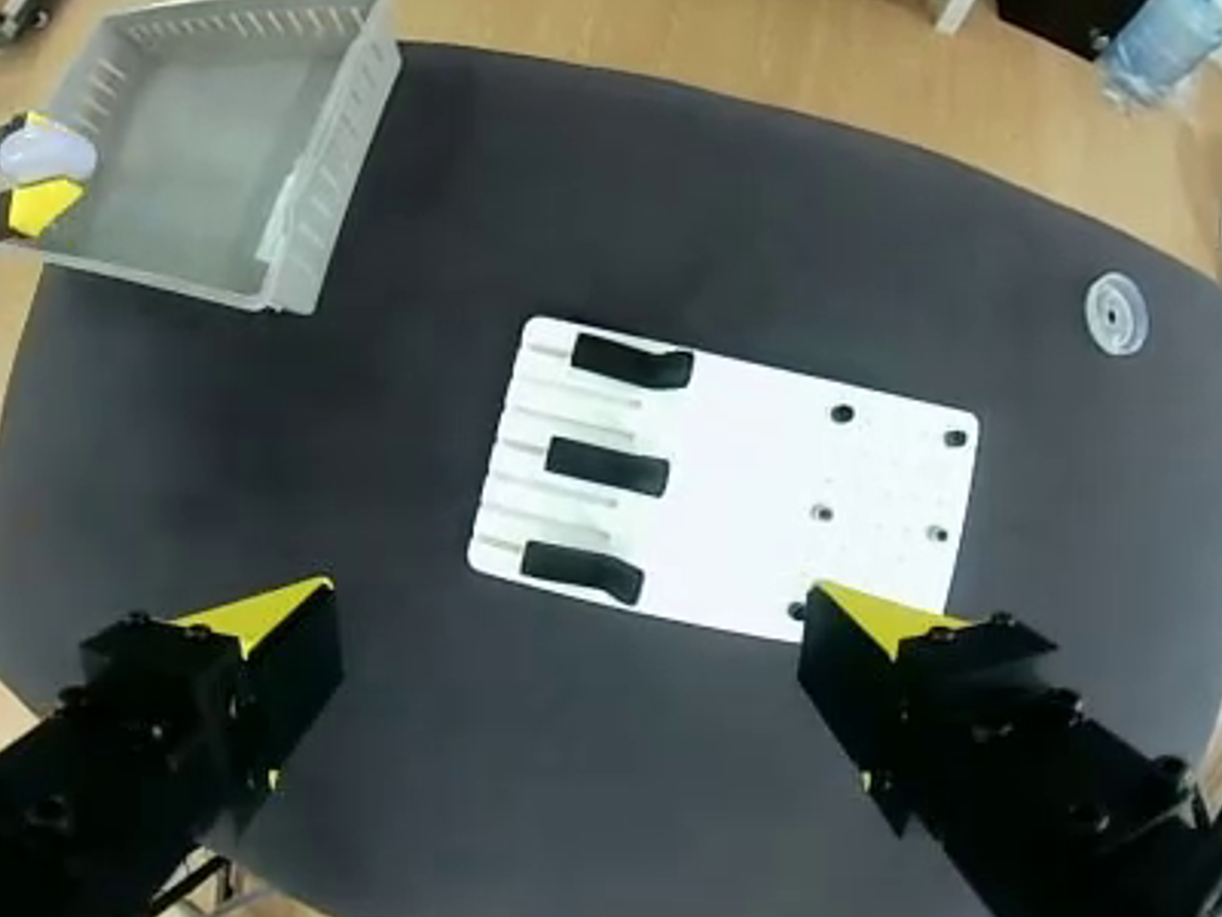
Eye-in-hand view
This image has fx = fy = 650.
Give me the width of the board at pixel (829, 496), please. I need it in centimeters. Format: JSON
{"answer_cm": 15.9}
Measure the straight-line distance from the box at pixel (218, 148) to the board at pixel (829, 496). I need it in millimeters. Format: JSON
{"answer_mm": 531}
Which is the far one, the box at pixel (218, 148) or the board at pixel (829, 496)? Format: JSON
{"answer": "box"}
